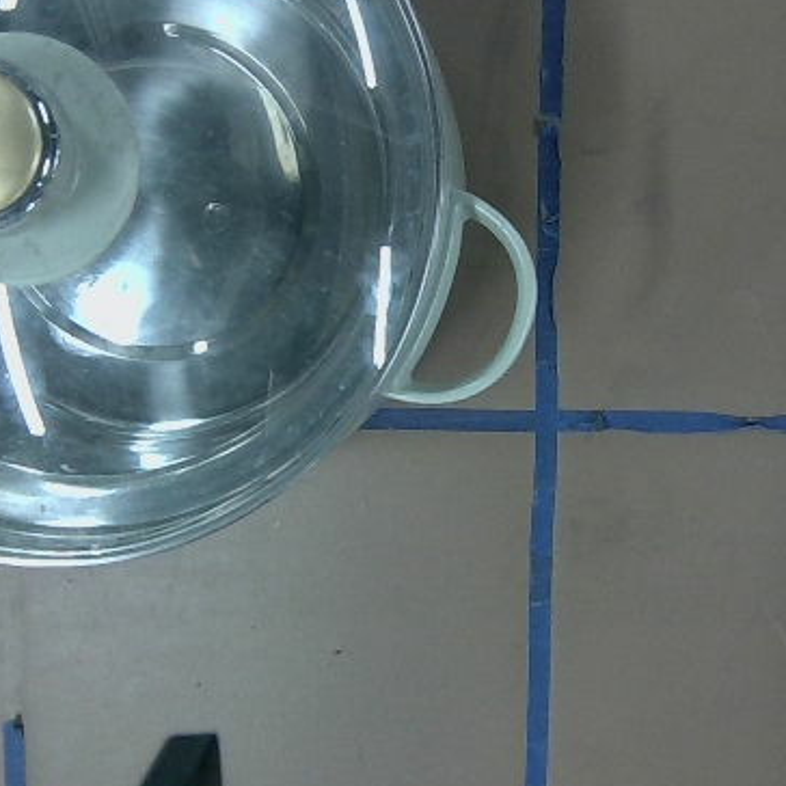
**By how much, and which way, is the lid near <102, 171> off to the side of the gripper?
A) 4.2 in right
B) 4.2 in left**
B)

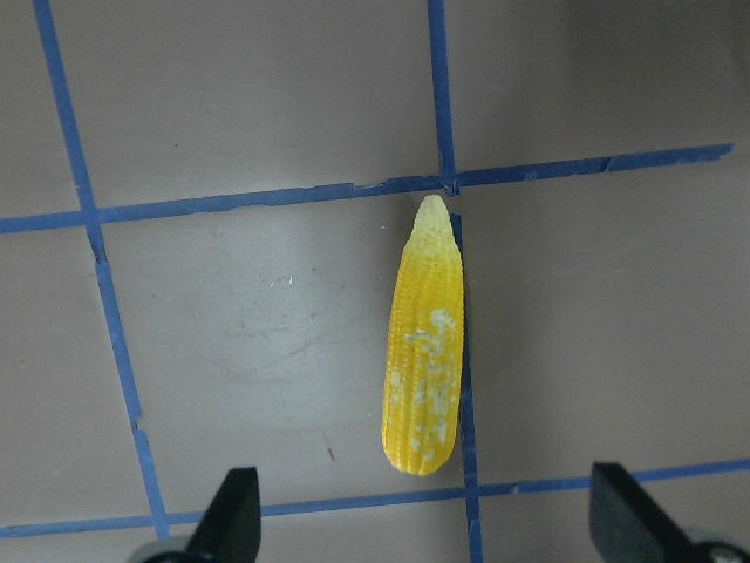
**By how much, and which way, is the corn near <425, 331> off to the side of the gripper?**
0.6 in right

